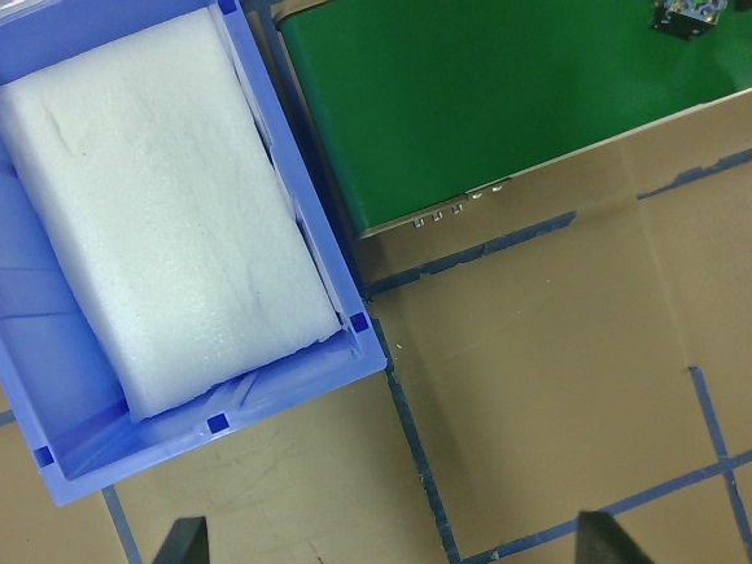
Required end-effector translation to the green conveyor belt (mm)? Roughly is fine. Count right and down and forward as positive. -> [53, -175, 258]
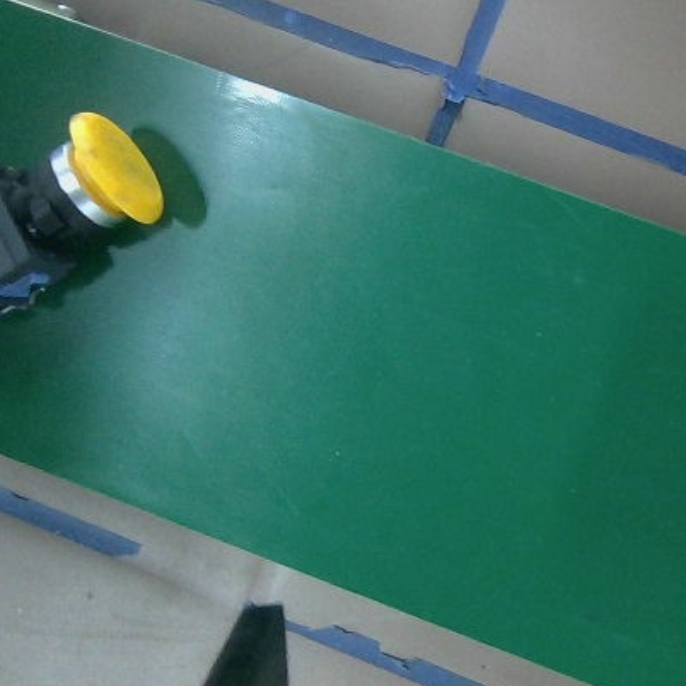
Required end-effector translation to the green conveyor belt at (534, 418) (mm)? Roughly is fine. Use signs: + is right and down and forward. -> [18, -23, 102]
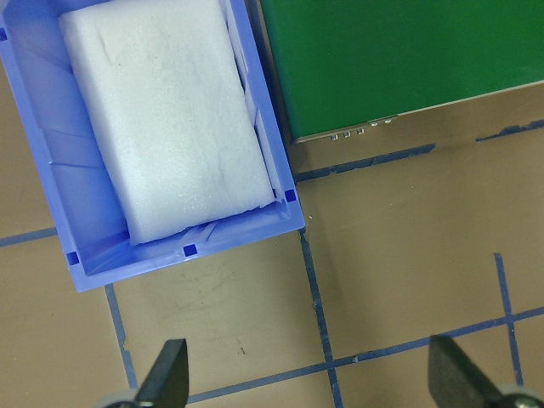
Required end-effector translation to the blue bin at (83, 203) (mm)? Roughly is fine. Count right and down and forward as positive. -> [-187, -38, 205]
